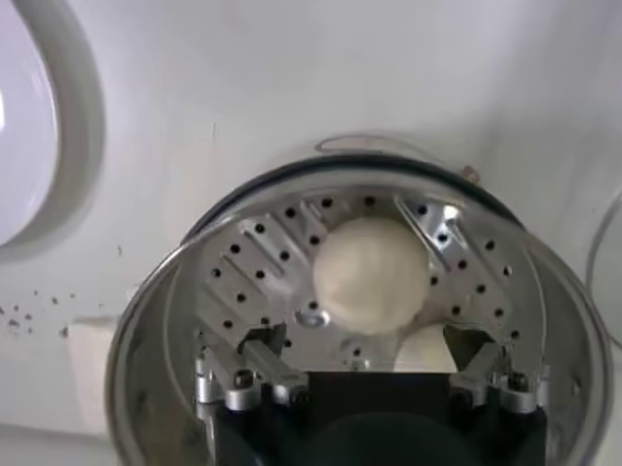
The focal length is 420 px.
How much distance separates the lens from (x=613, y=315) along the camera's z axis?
0.457 meters

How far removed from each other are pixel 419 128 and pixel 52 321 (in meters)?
0.439

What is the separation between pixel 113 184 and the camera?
0.425m

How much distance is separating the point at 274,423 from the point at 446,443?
0.176 feet

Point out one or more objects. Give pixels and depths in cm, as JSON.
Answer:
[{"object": "perforated floor", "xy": [241, 255], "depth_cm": 29.4}]

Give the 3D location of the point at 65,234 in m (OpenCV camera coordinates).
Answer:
(-0.246, 0.002, 0.443)

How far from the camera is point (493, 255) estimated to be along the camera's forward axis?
0.284 meters

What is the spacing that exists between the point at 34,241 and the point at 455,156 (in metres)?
0.431

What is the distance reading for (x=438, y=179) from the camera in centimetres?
22.4

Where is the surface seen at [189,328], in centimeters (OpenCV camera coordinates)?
(-8.9, 7.0, 31.6)

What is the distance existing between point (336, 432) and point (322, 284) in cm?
14.2

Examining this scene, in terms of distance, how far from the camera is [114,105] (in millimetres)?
399

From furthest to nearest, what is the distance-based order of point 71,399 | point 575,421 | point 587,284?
point 71,399 → point 587,284 → point 575,421

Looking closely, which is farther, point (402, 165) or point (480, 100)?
point (480, 100)

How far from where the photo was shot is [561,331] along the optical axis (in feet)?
0.891

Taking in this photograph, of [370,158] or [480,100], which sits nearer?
[370,158]

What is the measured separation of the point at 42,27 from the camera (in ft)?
1.240

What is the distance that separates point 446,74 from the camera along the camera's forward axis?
37.9 centimetres
